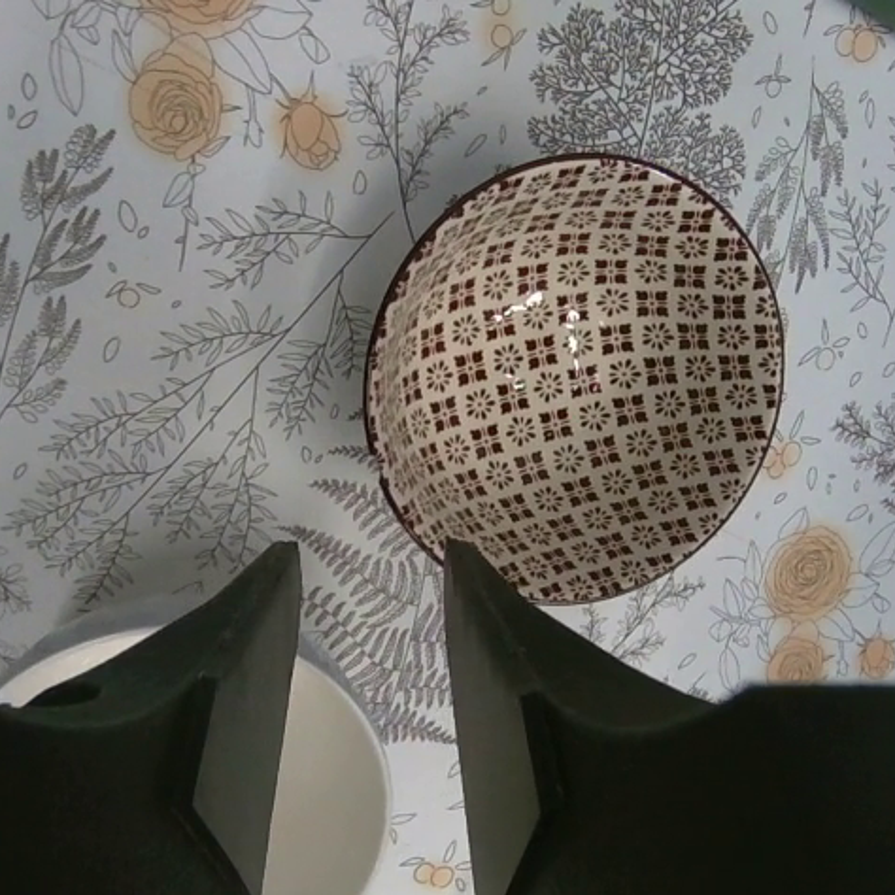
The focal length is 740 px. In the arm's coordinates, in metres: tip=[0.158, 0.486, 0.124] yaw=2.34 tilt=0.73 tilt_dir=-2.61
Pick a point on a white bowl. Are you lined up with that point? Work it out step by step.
White bowl: at (340, 803)
Spot straight below the gripper: (312, 471)
Error right in the image ≈ 0.002 m
Error up in the image ≈ -0.091 m
Image right, in the arm's axes = (cos(yaw), sin(yaw)) = (cos(2.34), sin(2.34)) = (-0.696, 0.718)
Image up, in the arm's axes = (-sin(yaw), cos(yaw)) = (-0.718, -0.696)
Move = error right × image right + error up × image up = 0.002 × (-0.696, 0.718) + (-0.091) × (-0.718, -0.696) = (0.064, 0.065) m
New position = tip + move = (0.158, 0.486) + (0.064, 0.065) = (0.222, 0.551) m
Distance to move = √(0.064² + 0.065²) = 0.091 m
Lined up (within 0.02 m)? 0.091 ≥ 0.02, so no
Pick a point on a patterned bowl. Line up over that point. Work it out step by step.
Patterned bowl: at (574, 378)
Spot straight below the gripper: (312, 471)
Error right in the image ≈ 0.084 m
Error up in the image ≈ 0.031 m
Image right, in the arm's axes = (cos(yaw), sin(yaw)) = (cos(2.34), sin(2.34)) = (-0.696, 0.718)
Image up, in the arm's axes = (-sin(yaw), cos(yaw)) = (-0.718, -0.696)
Move = error right × image right + error up × image up = 0.084 × (-0.696, 0.718) + 0.031 × (-0.718, -0.696) = (-0.081, 0.039) m
New position = tip + move = (0.158, 0.486) + (-0.081, 0.039) = (0.077, 0.525) m
Distance to move = √((-0.081)² + 0.039²) = 0.090 m
Already lined up (within 0.02 m)? 0.090 ≥ 0.02, so no
